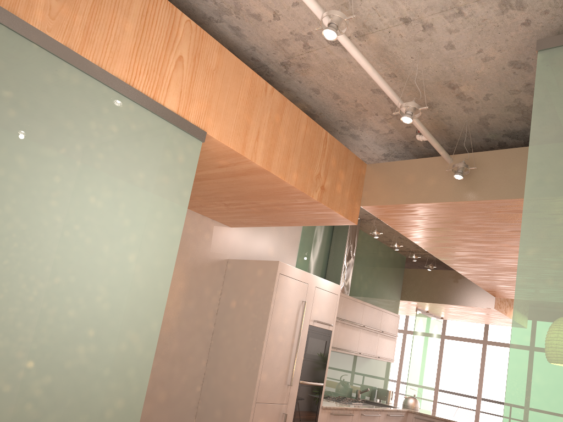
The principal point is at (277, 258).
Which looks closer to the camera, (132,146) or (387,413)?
(132,146)

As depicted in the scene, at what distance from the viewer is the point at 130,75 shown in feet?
8.21

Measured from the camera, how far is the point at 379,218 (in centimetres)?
455

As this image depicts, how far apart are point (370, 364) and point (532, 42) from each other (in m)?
5.74

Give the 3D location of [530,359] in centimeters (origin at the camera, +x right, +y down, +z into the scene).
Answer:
(116, 47, 223)

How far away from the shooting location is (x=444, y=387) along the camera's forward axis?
11.9 meters

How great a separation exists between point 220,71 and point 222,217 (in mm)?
2092

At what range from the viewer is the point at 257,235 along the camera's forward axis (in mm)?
5618

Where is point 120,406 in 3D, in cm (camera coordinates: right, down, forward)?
(-81, 77, 251)

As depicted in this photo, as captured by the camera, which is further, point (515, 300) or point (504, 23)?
point (504, 23)

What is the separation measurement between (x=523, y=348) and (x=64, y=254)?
2186 mm

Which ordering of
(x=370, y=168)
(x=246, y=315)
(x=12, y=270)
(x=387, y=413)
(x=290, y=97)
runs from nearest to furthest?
(x=12, y=270) < (x=290, y=97) < (x=370, y=168) < (x=246, y=315) < (x=387, y=413)

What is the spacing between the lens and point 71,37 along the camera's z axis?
2.26 m

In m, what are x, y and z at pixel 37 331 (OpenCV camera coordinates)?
(-1.08, 0.33, 2.18)

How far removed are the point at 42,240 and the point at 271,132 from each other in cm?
175

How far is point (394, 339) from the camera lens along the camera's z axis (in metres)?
7.48

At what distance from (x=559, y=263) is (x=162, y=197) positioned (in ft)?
6.65

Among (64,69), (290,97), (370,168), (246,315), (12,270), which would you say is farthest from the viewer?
(246,315)

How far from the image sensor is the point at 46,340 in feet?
7.25

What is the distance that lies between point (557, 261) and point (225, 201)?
2763mm

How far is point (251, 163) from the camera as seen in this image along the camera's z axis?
129 inches

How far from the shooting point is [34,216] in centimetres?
216

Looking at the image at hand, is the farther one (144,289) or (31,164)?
(144,289)
